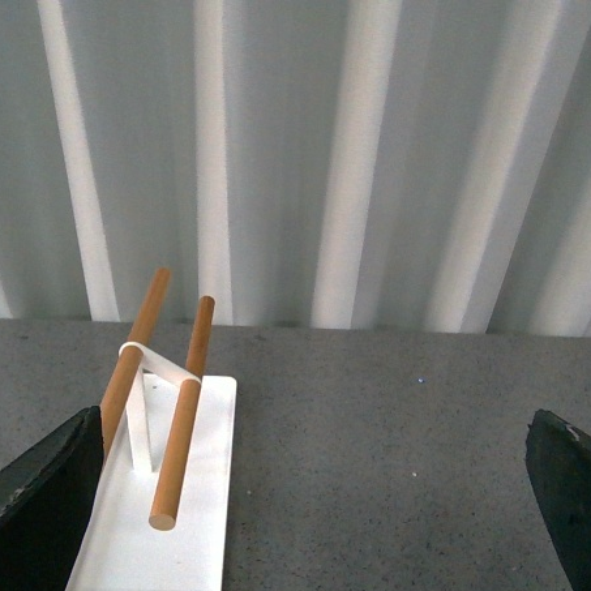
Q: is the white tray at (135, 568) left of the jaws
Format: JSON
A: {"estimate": true}
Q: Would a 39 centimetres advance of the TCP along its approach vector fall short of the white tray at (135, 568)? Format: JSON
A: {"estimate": false}
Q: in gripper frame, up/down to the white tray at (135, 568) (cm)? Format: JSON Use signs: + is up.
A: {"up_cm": -27.4}
